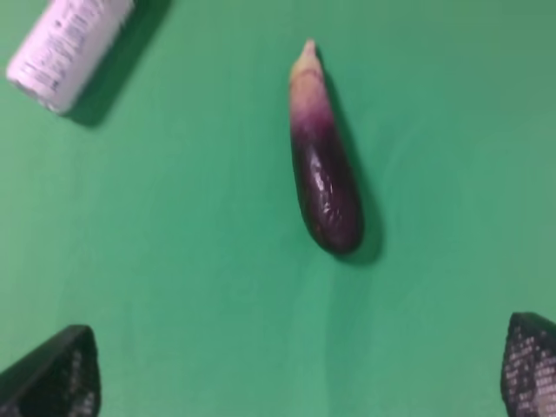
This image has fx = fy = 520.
[request] what's the side-to-side gap from the fingers to the eggplant at (328, 197)
Reply in plain English.
[reply] 0.031 m right or so.
[request] 0.4 m forward along the gripper axis — would that still leave it short of the bottle? Yes or no?
[reply] No
[request] Determine the axial distance between the fingertips and the eggplant at (328, 197). Reply in plain English.
[reply] 0.228 m.
[request] how to center the jaws on the bottle? left or right, up or down, how much
Reply in plain English.
[reply] Move 0.158 m left and 0.027 m up to align with the bottle.
